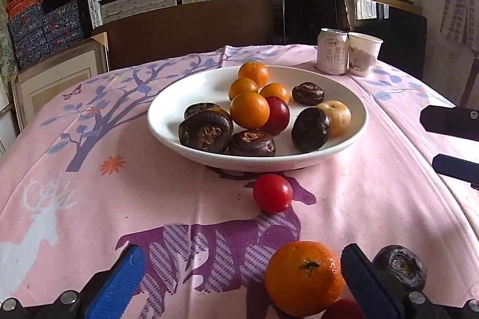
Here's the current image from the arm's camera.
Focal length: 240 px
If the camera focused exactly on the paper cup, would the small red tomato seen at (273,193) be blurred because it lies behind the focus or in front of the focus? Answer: In front of the focus
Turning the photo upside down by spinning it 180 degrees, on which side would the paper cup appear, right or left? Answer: Left
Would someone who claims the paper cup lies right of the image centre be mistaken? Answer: No
